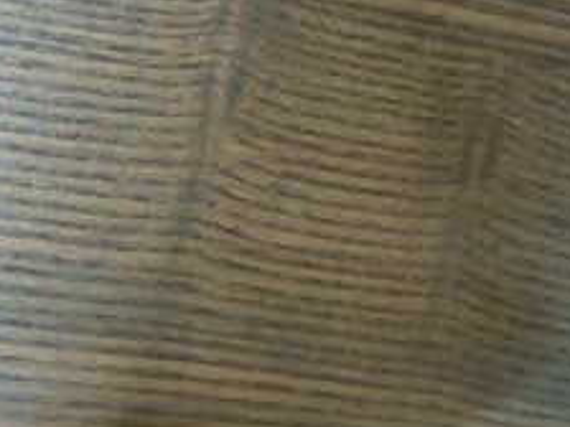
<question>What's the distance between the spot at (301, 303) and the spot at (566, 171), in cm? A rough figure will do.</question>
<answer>I get 4 centimetres.</answer>
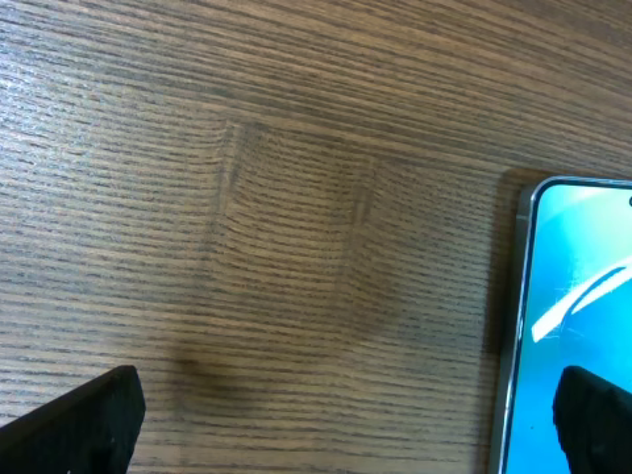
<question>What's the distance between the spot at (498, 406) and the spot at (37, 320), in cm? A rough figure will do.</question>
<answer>I get 13 centimetres.</answer>
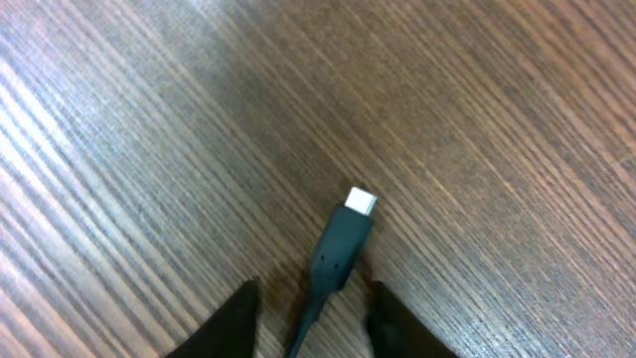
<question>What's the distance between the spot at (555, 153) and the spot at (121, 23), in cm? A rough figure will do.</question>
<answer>I get 14 centimetres.</answer>
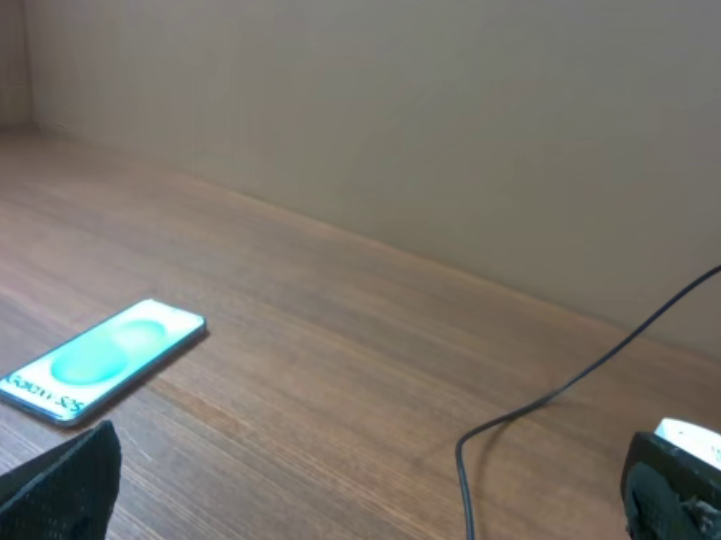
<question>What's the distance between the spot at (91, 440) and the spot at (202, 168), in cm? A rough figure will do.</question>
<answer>I get 77 centimetres.</answer>
